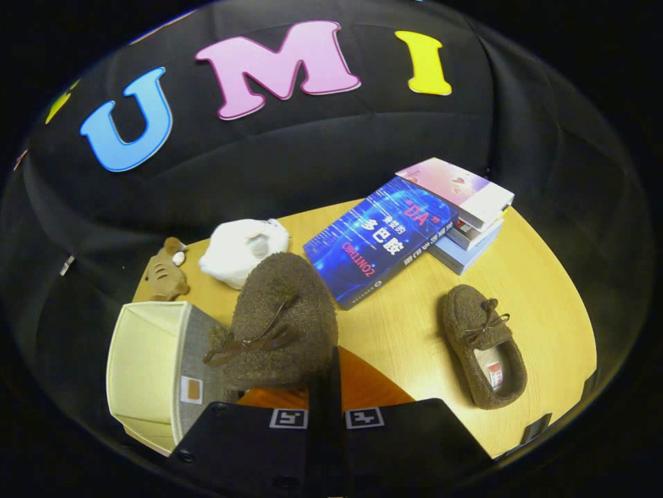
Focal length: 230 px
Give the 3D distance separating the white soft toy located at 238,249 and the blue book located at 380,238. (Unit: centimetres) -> 25.7cm
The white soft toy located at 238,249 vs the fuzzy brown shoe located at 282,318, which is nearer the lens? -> the fuzzy brown shoe
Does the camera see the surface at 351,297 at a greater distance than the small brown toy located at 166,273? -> no
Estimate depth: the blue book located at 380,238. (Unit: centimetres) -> 39.1cm
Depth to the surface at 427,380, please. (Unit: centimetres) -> 25.4cm
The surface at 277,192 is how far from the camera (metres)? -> 0.627m
